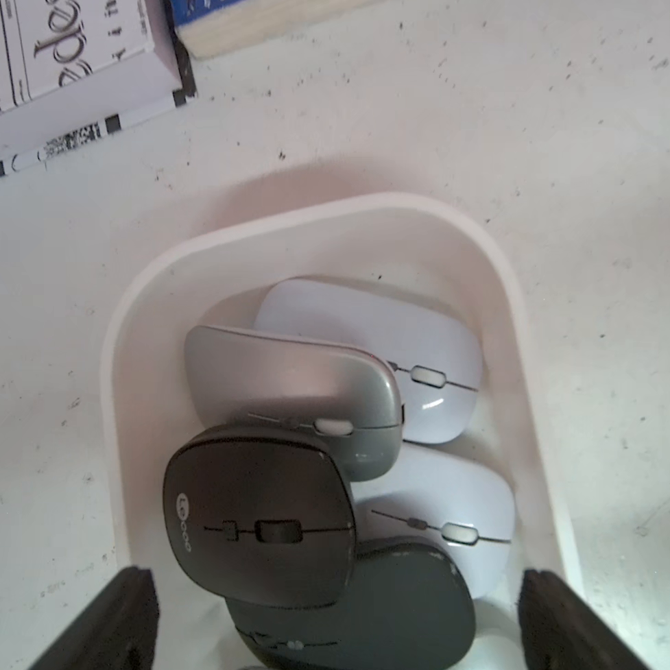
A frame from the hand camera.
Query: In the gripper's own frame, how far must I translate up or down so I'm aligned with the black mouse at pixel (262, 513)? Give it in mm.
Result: Shift 36 millimeters down.
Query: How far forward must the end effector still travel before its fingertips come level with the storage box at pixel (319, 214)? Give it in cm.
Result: 11.3 centimeters in the pointing direction.
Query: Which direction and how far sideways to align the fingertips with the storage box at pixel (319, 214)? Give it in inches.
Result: 0.5 inches to the left, more or less.
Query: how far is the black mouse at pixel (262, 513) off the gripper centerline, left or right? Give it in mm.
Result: Around 32 millimeters to the left.
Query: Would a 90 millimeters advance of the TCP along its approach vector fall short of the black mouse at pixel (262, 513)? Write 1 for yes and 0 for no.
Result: 0
